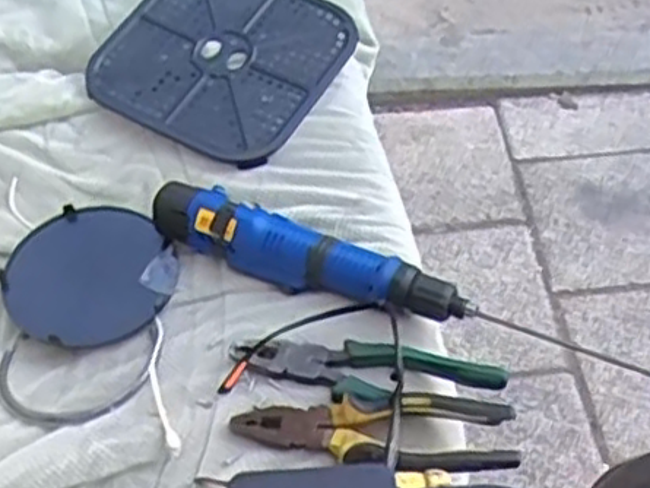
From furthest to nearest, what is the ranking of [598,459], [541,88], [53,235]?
[541,88] > [598,459] > [53,235]

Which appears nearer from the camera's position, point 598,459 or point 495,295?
point 598,459

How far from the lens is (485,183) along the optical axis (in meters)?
1.254

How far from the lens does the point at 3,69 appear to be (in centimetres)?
87.0

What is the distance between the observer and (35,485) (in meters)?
0.611

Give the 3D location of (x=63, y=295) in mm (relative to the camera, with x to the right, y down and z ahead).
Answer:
(-215, 43, 741)

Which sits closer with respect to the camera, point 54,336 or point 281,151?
point 54,336

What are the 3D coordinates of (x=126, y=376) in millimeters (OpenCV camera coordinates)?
(-156, 104, 705)

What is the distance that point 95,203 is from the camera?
0.797m

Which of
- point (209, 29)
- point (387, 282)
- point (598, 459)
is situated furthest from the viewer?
point (598, 459)

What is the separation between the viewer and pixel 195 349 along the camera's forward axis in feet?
2.290

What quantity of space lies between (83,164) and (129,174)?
0.044 m

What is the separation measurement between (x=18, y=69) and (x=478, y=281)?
2.006 feet

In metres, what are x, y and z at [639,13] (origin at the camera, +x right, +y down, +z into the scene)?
(0.489, -0.358, 1.392)

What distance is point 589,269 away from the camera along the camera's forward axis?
1.163 metres

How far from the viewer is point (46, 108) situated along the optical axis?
32.81 inches

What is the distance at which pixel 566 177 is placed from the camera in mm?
1259

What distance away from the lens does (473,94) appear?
1317 mm

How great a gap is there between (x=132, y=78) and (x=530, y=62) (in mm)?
686

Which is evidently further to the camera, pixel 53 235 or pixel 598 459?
pixel 598 459

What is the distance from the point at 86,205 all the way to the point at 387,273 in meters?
0.292

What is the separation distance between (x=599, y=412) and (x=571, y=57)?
54.7cm

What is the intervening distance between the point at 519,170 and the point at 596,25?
0.947 ft
